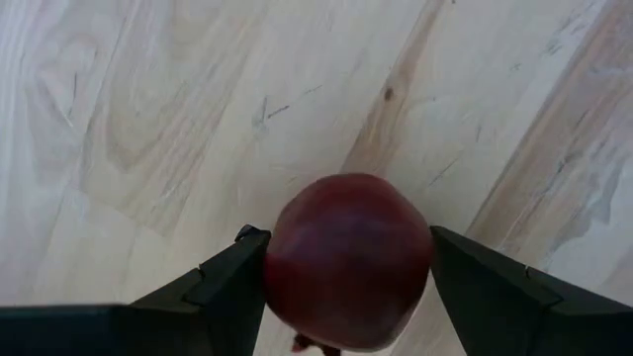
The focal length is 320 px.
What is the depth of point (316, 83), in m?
0.10
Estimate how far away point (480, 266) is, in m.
0.08
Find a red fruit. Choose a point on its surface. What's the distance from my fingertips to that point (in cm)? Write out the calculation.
Where the fingertips would meet: at (348, 237), depth ≈ 11.0 cm
Red fruit: at (348, 261), depth ≈ 7.9 cm
Forward = object depth - fingertip depth = 7.9 - 11.0 = -3.1 cm
Right of the fingertips ≈ -0.3 cm
Down from the fingertips ≈ 0.1 cm
Total distance = sqrt(forward^2 + right^2 + down^2) = sqrt((-3.1)^2 + (-0.3)^2 + 0.1^2) = 3.1 cm
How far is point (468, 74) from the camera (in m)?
0.10
